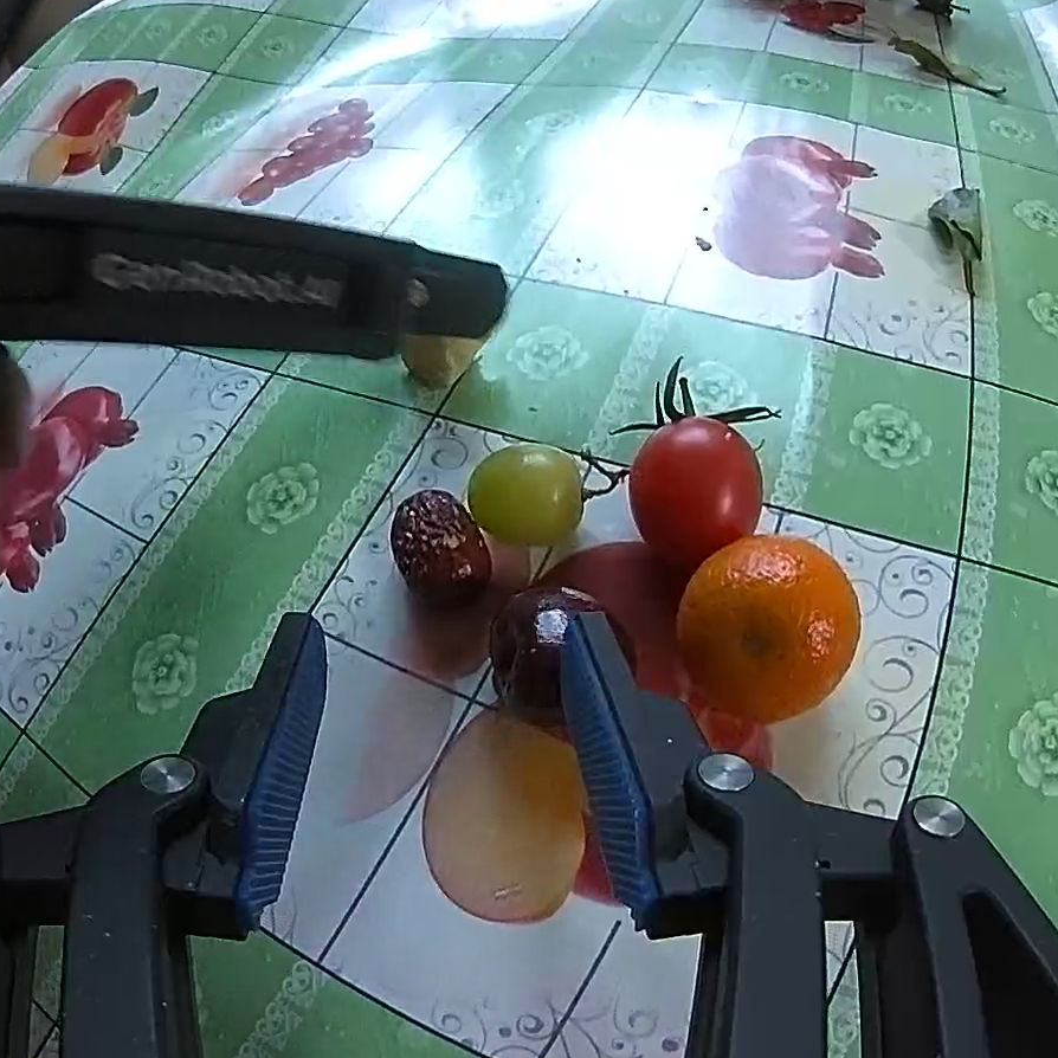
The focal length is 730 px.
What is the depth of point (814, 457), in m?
0.165
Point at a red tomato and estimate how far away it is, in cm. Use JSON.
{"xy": [697, 472], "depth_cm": 14.2}
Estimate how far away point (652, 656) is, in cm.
14.8
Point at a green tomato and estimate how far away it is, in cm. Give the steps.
Location: (527, 489)
Opposite edges: (466, 494), (581, 494)
Apparent size = 581 − 466 = 115 px
Physical size ≈ 2.6 cm
Depth = focal length × physical size / apparent size = 730 × 2.6 / 115 = 16.5 cm
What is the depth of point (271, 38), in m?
0.398
